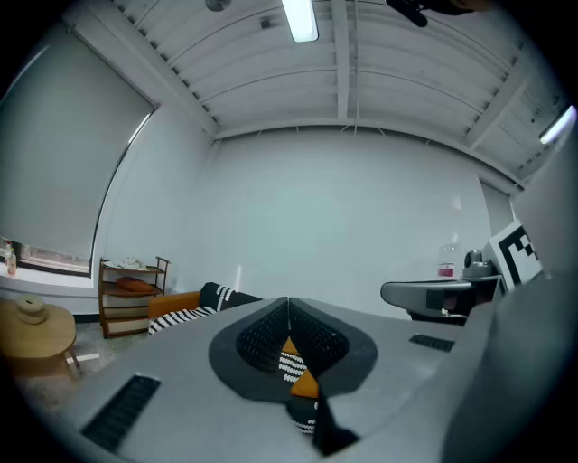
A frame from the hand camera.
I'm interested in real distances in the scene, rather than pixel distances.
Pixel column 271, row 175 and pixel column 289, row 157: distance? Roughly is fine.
31 centimeters
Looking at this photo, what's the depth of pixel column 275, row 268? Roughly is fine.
122 centimeters
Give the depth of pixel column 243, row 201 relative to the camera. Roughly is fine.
145 centimeters
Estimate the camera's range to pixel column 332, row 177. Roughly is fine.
131 centimeters
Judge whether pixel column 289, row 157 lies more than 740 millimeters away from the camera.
Yep
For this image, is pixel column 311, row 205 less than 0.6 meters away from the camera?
Nope
